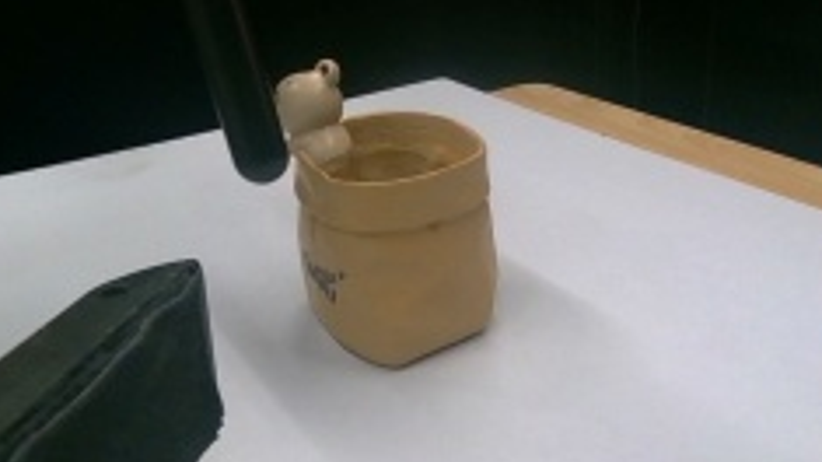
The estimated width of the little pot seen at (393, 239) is 2.8 in.
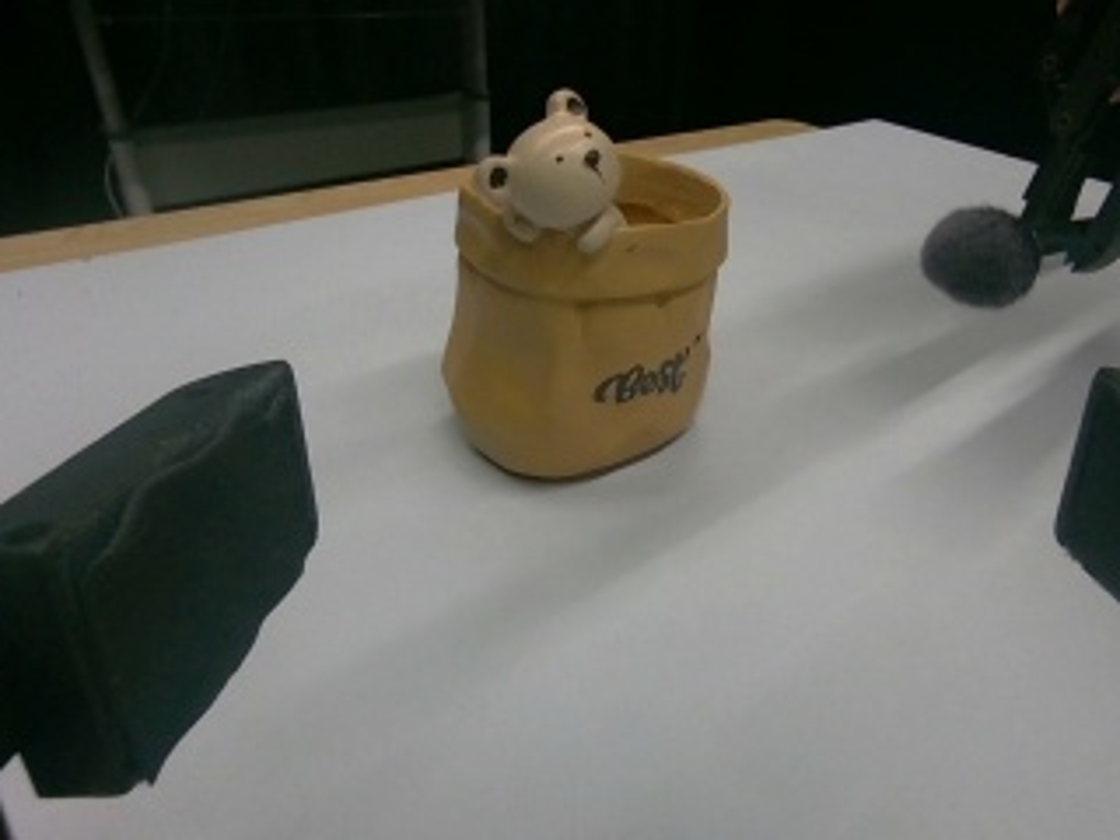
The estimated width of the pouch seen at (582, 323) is 2.8 in.
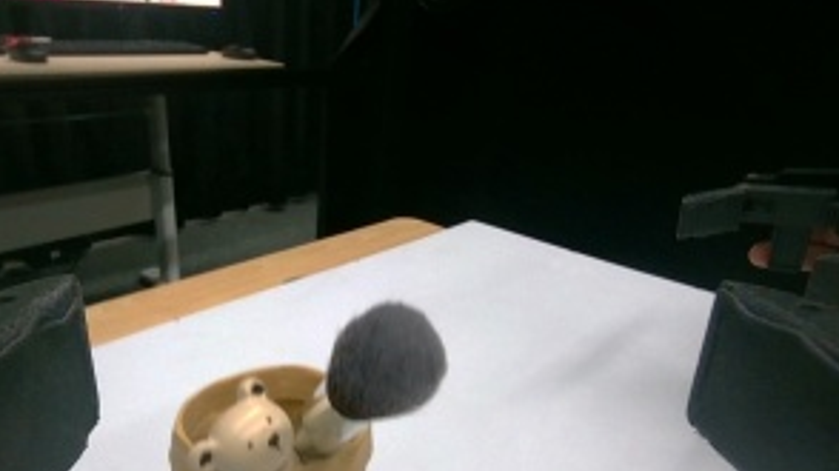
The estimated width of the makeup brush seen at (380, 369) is 0.9 in.
